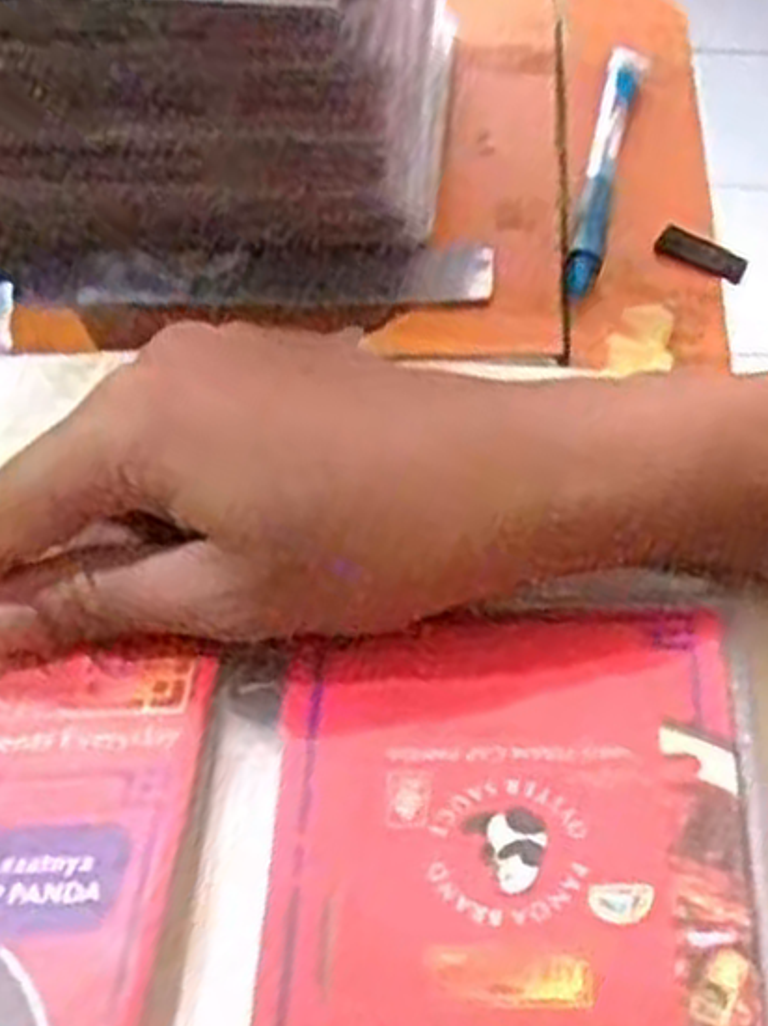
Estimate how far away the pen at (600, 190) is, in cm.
48.2
